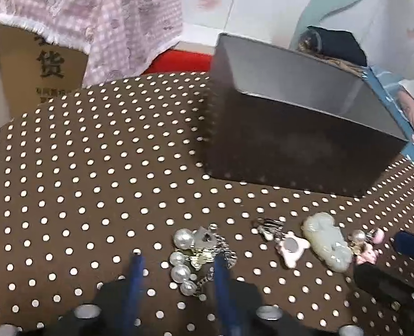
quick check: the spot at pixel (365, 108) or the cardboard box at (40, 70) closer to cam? the spot at pixel (365, 108)
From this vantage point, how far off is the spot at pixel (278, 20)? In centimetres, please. about 134.2 cm
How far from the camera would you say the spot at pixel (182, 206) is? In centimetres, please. about 16.6 cm
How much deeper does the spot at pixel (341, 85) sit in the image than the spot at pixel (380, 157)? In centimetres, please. about 5.9 cm
